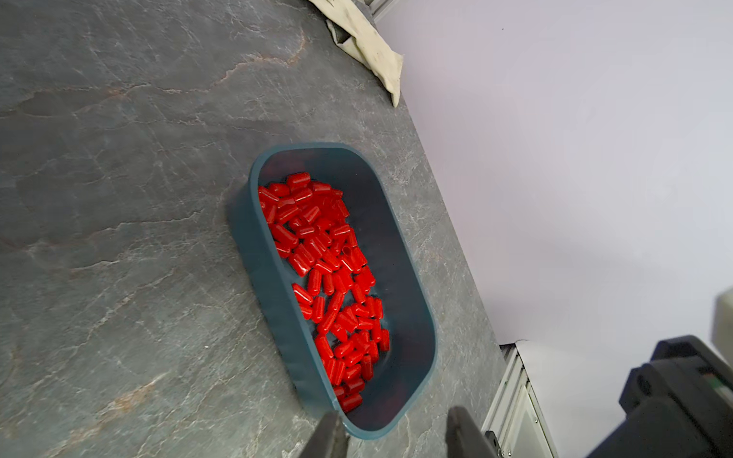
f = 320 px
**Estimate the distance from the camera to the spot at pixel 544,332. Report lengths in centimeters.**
62.2

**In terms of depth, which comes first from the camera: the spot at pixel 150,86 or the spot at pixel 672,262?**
spot at pixel 150,86

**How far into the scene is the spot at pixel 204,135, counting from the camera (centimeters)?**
30.8

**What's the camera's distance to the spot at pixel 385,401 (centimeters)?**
30.6

